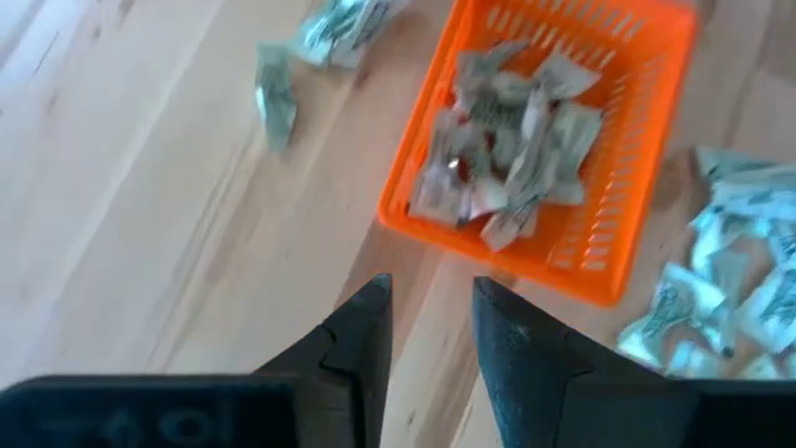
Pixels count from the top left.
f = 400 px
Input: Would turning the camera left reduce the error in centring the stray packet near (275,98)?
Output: yes
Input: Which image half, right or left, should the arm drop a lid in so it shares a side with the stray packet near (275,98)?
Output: left
